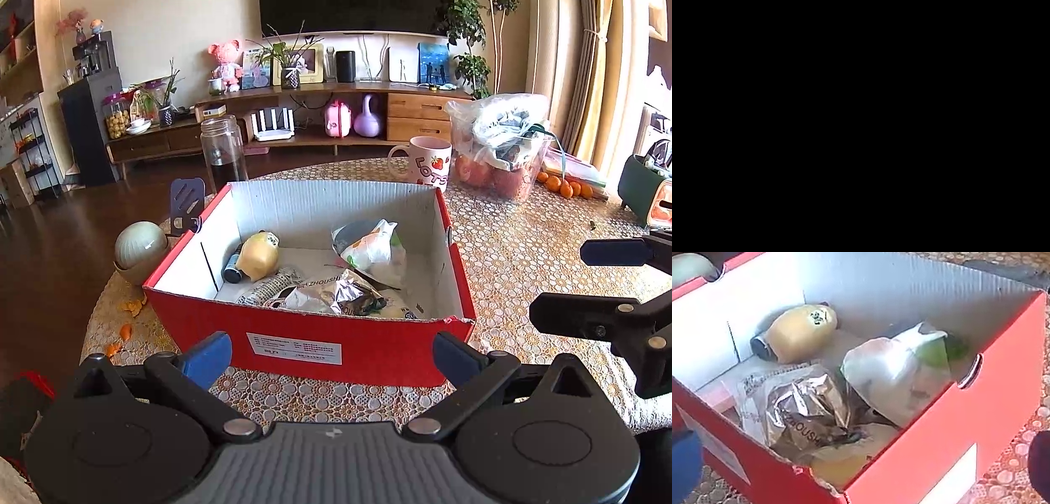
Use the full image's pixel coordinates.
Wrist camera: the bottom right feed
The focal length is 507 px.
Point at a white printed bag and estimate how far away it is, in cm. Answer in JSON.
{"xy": [899, 370], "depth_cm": 33.5}
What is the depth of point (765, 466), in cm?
25.9
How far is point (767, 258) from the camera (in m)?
0.49
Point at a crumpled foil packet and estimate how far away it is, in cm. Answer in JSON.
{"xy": [811, 407], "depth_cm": 32.8}
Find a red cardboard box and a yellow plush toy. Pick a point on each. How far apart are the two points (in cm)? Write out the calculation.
Red cardboard box: at (946, 430), depth: about 27.5 cm
Yellow plush toy: at (805, 333), depth: about 46.5 cm
Gap in the image plane: about 11.3 cm
Depth gap = 46.5 - 27.5 = 19.0 cm
Total distance = sqrt(gap in the image plane^2 + depth gap^2) = sqrt(11.3^2 + 19.0^2) = 22.1 cm
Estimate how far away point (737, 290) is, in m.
0.47
